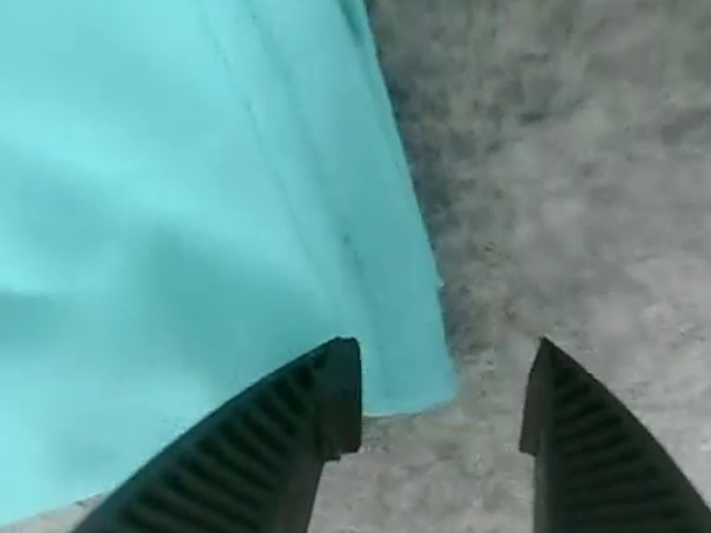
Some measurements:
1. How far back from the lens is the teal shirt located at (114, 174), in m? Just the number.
0.128
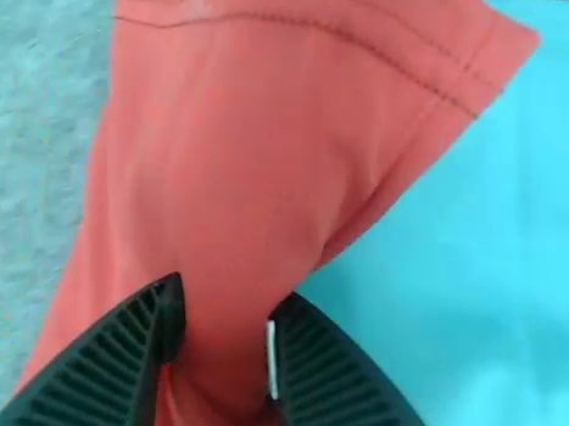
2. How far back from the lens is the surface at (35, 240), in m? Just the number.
0.215
